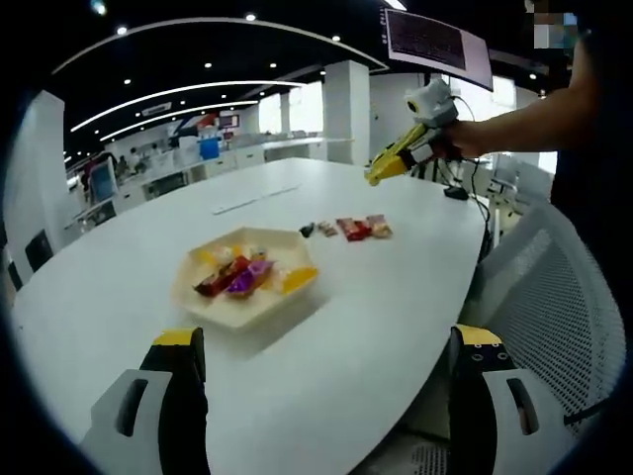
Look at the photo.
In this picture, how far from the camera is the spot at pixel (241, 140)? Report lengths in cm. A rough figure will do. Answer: 352 centimetres.
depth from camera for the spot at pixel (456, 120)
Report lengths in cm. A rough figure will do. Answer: 25 centimetres.
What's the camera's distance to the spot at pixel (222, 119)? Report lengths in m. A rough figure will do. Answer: 4.21 metres.
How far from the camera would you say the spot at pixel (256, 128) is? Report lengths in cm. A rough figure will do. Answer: 594 centimetres.
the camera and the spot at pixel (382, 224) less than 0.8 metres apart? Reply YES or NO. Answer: YES.
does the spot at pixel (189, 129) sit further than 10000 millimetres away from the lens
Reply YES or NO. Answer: NO.
